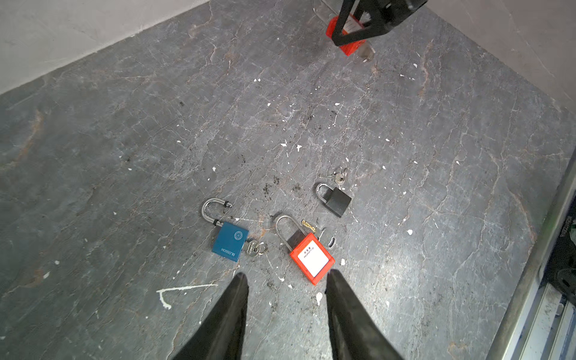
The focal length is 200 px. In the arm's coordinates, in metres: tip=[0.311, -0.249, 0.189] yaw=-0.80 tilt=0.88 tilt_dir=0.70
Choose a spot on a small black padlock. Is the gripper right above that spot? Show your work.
Small black padlock: pixel (339, 200)
Going straight down, the gripper lands at: (274, 272)
Error right in the image: about 0.091 m
Error up in the image: about 0.085 m
Image right, in the arm's axes = (cos(yaw), sin(yaw)) = (cos(-0.80), sin(-0.80)) = (0.697, -0.717)
Image up, in the arm's axes = (-sin(yaw), cos(yaw)) = (0.717, 0.697)
Move = error right * image right + error up * image up = 0.091 * (0.697, -0.717) + 0.085 * (0.717, 0.697) = (0.124, -0.006) m
New position = tip + move = (0.311, -0.249) + (0.124, -0.006) = (0.435, -0.255) m
Distance to move = sqrt(0.124^2 + (-0.006)^2) = 0.124 m
Lined up (within 0.02 m)? 0.124 >= 0.02, so no
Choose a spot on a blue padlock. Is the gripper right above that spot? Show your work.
Blue padlock: pixel (232, 235)
Going straight down, the gripper lands at: (274, 272)
Error right in the image: about -0.053 m
Error up in the image: about 0.040 m
Image right, in the arm's axes = (cos(yaw), sin(yaw)) = (cos(-0.80), sin(-0.80)) = (0.697, -0.717)
Image up, in the arm's axes = (-sin(yaw), cos(yaw)) = (0.717, 0.697)
Move = error right * image right + error up * image up = -0.053 * (0.697, -0.717) + 0.040 * (0.717, 0.697) = (-0.008, 0.066) m
New position = tip + move = (0.311, -0.249) + (-0.008, 0.066) = (0.303, -0.183) m
Distance to move = sqrt((-0.008)^2 + 0.066^2) = 0.066 m
Lined up (within 0.02 m)? 0.066 >= 0.02, so no
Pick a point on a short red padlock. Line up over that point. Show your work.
Short red padlock: pixel (310, 256)
Going straight down, the gripper lands at: (274, 272)
Error right in the image: about 0.045 m
Error up in the image: about 0.016 m
Image right, in the arm's axes = (cos(yaw), sin(yaw)) = (cos(-0.80), sin(-0.80)) = (0.697, -0.717)
Image up, in the arm's axes = (-sin(yaw), cos(yaw)) = (0.717, 0.697)
Move = error right * image right + error up * image up = 0.045 * (0.697, -0.717) + 0.016 * (0.717, 0.697) = (0.043, -0.021) m
New position = tip + move = (0.311, -0.249) + (0.043, -0.021) = (0.354, -0.270) m
Distance to move = sqrt(0.043^2 + (-0.021)^2) = 0.048 m
Lined up before moving (within 0.02 m)? 0.048 >= 0.02, so no
